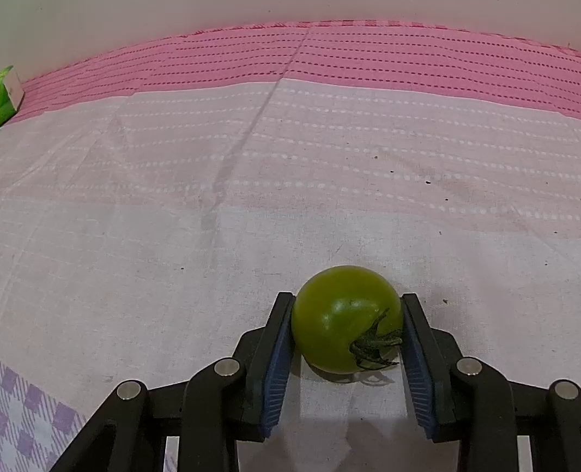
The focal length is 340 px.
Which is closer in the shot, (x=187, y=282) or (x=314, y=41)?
(x=187, y=282)

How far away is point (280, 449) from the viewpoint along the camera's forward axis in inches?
3.87

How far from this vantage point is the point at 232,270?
0.471 ft

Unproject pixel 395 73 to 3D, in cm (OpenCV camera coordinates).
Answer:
(8.0, -12.9, 23.3)

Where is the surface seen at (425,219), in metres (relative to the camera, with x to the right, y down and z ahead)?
(0.062, -0.007, 0.147)

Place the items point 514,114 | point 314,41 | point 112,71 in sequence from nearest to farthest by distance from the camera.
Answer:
point 514,114, point 314,41, point 112,71

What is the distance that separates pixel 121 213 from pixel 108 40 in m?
0.364

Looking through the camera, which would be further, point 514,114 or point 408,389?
point 514,114

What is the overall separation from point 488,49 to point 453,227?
0.790 ft

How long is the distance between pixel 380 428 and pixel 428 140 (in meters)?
0.155

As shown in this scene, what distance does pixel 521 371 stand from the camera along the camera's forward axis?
0.320ft

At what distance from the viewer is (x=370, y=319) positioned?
0.096 metres

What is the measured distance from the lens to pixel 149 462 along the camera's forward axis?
2.31 inches

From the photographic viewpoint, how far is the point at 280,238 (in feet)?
0.493

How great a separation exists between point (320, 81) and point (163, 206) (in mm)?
146

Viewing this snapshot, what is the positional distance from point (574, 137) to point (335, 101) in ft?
0.588

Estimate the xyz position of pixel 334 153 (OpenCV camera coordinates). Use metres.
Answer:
(0.024, -0.045, 0.180)

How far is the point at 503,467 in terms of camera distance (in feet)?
0.136

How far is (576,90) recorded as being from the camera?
206 millimetres

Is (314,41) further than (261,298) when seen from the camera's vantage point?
Yes

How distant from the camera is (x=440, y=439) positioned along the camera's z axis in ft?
0.206

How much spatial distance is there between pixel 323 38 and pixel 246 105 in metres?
0.131

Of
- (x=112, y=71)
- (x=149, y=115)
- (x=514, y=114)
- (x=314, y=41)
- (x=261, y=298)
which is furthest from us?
(x=112, y=71)
